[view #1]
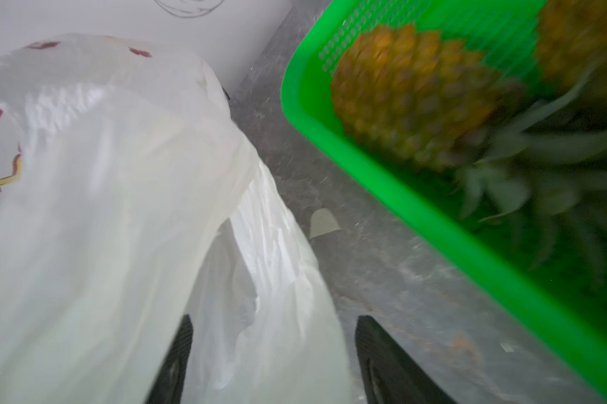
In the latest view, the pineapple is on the right.
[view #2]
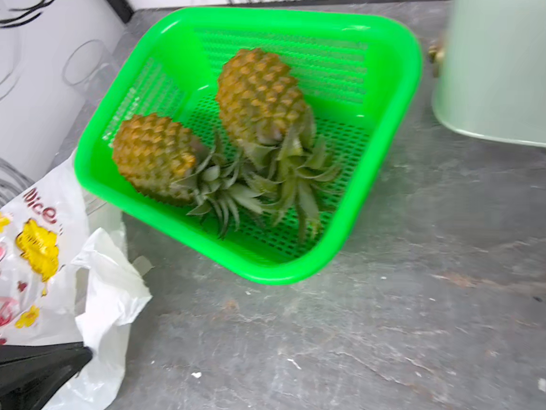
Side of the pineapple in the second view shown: left.
